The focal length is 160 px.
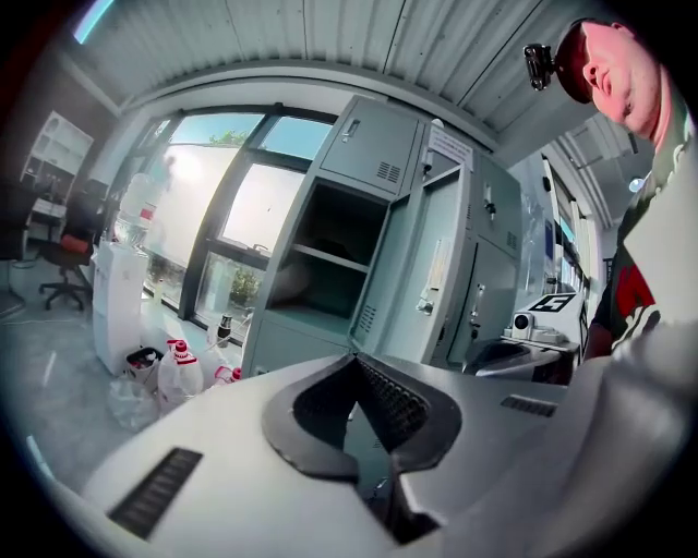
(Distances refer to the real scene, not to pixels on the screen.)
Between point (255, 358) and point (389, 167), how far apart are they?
0.724m

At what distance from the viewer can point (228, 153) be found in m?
1.167

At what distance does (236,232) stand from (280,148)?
853 millimetres

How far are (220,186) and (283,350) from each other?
1451 mm

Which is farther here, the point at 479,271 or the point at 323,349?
the point at 479,271

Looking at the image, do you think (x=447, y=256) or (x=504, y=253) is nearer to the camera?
(x=447, y=256)

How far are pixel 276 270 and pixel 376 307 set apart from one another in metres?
0.283

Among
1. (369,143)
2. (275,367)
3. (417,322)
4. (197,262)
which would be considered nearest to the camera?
(417,322)

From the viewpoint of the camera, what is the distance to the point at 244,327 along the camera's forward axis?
1.198 m

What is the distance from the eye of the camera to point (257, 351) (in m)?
0.413

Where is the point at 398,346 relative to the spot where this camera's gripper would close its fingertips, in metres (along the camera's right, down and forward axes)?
(0.077, 0.074, 0.165)

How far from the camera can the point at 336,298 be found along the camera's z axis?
0.781 metres

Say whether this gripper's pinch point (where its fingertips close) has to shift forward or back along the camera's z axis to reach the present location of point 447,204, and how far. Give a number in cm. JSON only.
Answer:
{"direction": "forward", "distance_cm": 16.5}

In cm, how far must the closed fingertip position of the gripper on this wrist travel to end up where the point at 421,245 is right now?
27.1

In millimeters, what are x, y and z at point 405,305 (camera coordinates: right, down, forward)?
(103, 58, 302)

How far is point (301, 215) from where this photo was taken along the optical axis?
45.3cm

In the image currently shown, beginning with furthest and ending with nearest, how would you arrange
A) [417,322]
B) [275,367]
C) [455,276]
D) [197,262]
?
1. [197,262]
2. [275,367]
3. [417,322]
4. [455,276]

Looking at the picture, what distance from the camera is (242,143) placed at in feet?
3.859

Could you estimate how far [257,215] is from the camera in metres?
1.144

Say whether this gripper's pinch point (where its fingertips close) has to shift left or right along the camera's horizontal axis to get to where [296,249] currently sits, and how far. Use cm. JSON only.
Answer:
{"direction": "left", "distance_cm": 17.6}

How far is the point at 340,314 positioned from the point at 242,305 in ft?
3.044

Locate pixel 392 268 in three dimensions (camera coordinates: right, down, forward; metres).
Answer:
(0.094, -0.015, 0.370)

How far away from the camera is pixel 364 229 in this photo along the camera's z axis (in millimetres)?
730

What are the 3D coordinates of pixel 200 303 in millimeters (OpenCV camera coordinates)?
(-1347, 254, 1154)

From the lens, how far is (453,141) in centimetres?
51.2

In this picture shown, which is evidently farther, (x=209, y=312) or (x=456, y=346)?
(x=209, y=312)

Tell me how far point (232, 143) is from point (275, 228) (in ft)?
3.816
